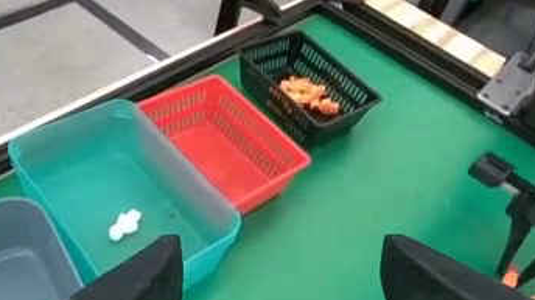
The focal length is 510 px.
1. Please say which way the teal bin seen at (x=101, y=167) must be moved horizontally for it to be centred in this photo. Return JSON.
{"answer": "right"}
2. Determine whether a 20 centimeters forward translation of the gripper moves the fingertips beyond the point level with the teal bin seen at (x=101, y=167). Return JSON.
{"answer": false}
